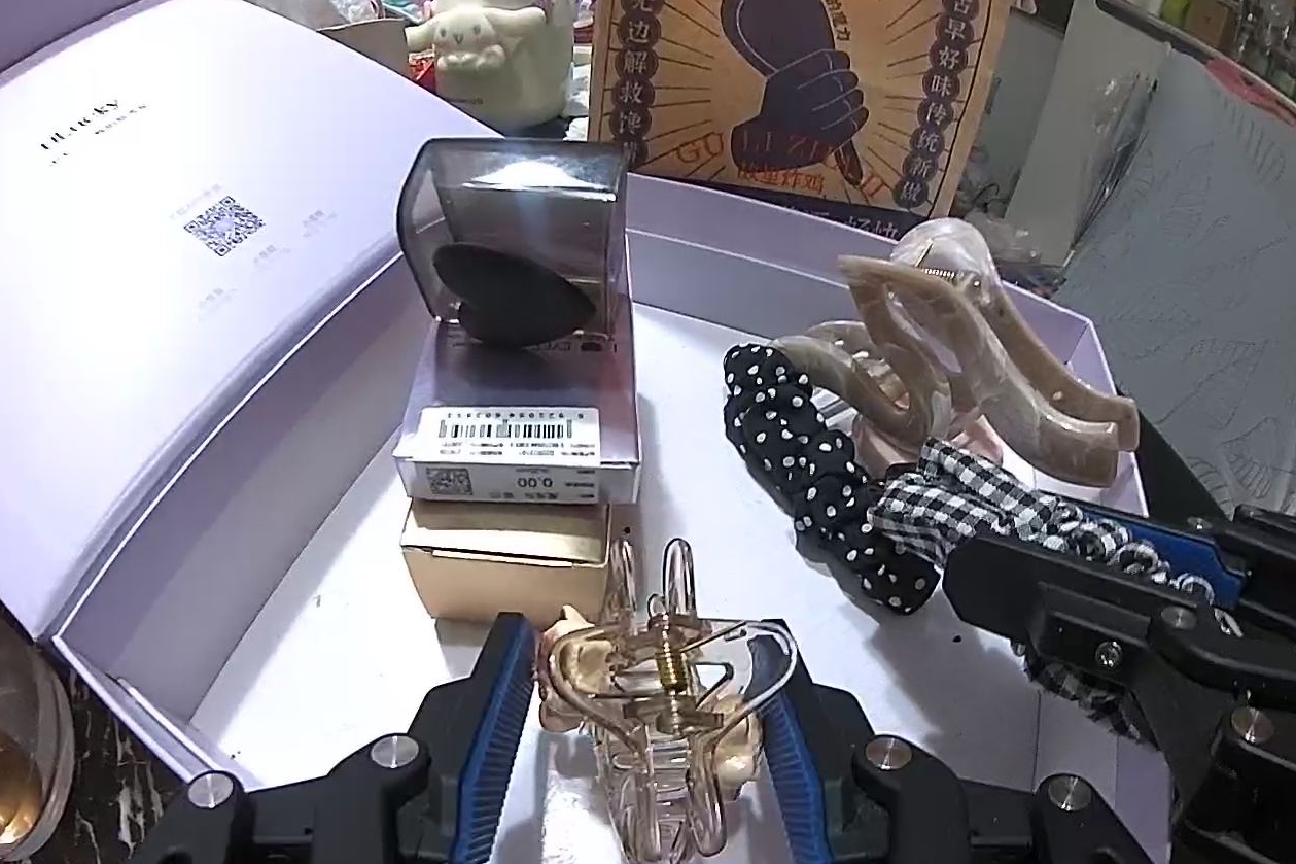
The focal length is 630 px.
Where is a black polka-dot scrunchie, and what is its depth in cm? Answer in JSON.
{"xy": [771, 419], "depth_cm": 18.3}
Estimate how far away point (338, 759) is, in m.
0.129
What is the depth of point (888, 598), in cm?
15.8
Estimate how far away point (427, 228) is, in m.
0.111
